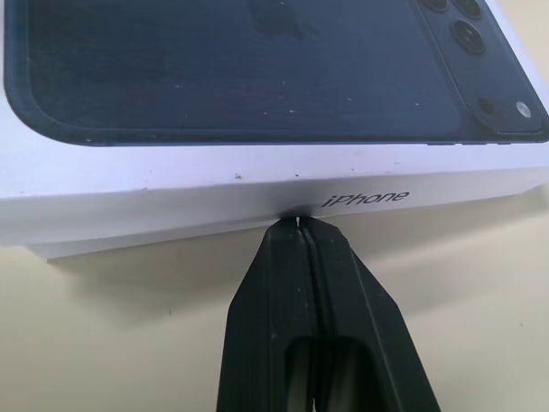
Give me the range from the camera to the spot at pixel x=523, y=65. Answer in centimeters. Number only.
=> 13.7
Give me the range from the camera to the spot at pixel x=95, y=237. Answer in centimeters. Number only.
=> 7.9
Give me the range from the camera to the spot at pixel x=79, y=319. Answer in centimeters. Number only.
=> 9.4
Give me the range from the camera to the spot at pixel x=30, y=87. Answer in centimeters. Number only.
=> 6.6
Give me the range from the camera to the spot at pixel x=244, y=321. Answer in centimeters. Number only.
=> 6.2
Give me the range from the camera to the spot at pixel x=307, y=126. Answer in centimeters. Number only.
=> 8.4
